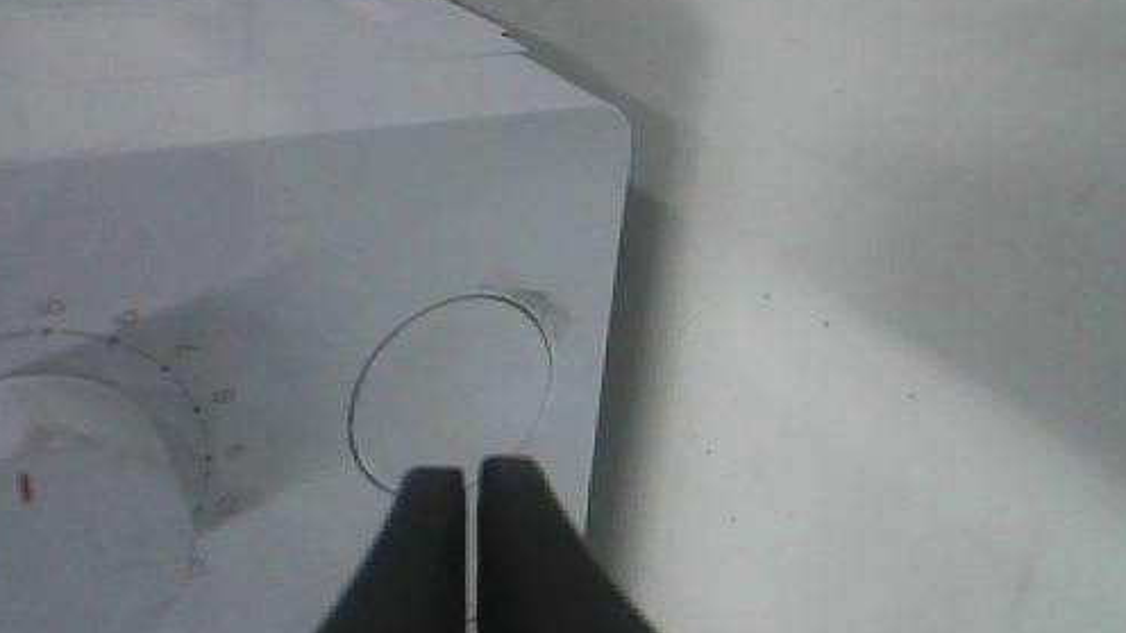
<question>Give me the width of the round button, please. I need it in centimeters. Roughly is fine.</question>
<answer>3 cm</answer>
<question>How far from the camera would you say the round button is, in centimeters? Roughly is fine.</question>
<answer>17 cm</answer>
